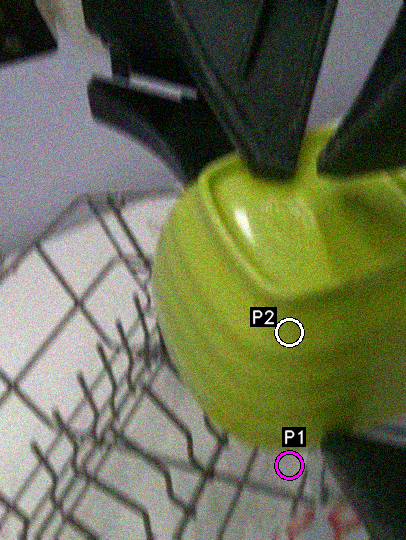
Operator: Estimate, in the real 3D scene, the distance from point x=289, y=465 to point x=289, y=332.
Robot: I'd say 23.8cm.
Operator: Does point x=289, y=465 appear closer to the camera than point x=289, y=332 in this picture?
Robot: no
